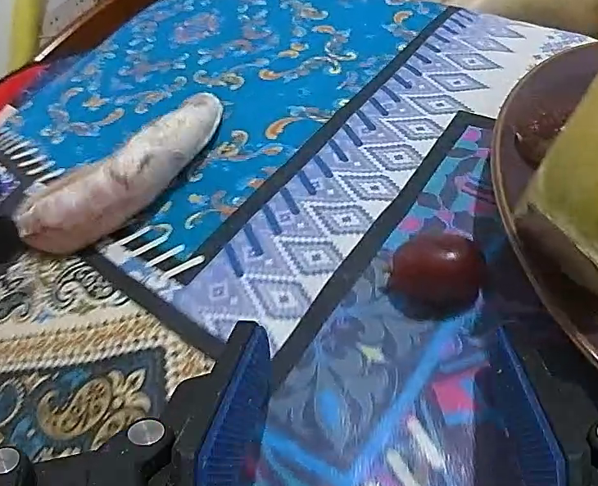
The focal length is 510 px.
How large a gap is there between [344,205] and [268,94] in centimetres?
8.0

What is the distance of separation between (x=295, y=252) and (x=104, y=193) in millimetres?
72

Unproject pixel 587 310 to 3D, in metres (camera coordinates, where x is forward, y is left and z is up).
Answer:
(0.110, -0.070, -0.018)

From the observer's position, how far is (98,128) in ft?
0.768

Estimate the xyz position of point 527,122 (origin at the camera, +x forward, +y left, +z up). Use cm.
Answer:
(15.7, -7.8, 4.1)

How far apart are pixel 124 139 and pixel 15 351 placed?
110 millimetres

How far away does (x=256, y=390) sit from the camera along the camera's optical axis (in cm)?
10.9

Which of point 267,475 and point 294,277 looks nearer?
point 267,475

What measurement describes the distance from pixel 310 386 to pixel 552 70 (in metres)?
0.147

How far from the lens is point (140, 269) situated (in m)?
0.171

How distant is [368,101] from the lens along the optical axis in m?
0.208

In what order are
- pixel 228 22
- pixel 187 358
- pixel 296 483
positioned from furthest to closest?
pixel 228 22 > pixel 187 358 > pixel 296 483

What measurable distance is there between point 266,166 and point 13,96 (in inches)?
17.18

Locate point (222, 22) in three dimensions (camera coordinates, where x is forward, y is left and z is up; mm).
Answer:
(278, 49, 129)

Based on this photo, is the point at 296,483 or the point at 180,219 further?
the point at 180,219

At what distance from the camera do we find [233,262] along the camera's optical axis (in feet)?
0.543

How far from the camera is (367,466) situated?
0.116m

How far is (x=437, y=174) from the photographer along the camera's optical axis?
0.563ft

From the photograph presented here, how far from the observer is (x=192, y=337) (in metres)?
0.150

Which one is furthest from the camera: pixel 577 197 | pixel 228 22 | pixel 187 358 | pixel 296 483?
pixel 228 22

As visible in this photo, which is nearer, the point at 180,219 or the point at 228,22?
the point at 180,219

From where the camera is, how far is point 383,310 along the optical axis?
0.470ft

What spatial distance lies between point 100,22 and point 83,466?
1.998 ft
